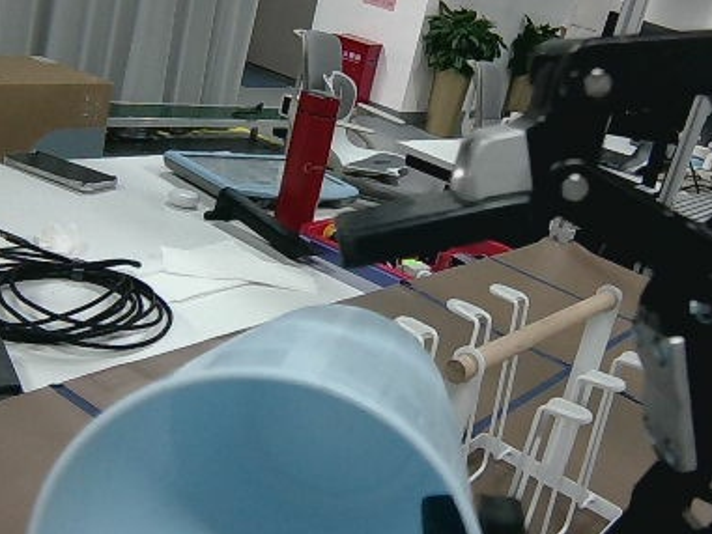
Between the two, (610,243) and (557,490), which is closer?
(610,243)

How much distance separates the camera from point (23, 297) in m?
0.921

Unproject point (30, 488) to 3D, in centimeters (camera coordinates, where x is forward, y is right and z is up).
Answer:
(56.9, -20.5, -14.0)

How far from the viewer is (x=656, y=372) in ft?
0.580

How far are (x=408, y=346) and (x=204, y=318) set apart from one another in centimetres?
84.6

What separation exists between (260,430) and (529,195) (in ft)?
0.293

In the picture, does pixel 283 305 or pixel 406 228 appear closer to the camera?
pixel 406 228

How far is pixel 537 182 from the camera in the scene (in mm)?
161

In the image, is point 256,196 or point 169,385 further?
point 256,196

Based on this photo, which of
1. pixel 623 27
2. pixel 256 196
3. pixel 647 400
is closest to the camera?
pixel 647 400

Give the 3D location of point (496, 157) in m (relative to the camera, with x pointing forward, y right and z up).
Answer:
(0.160, 0.026, 0.020)

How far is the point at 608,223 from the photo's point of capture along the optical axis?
0.531 ft

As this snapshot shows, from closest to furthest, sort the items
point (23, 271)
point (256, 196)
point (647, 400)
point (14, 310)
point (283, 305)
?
point (647, 400) < point (14, 310) < point (23, 271) < point (283, 305) < point (256, 196)

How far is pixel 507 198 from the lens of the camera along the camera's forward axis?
0.162 meters

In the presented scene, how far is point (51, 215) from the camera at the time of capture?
1.208m

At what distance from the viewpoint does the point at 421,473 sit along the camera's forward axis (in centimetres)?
19.8

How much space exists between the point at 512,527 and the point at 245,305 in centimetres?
95.6

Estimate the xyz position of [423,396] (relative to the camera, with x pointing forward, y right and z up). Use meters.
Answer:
(0.168, 0.013, -0.025)

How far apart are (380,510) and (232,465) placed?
0.036 meters

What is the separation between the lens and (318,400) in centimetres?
20.9

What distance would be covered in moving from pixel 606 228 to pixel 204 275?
1.008 metres

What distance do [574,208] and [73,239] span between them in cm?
105.6

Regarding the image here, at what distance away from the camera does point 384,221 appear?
0.530 ft
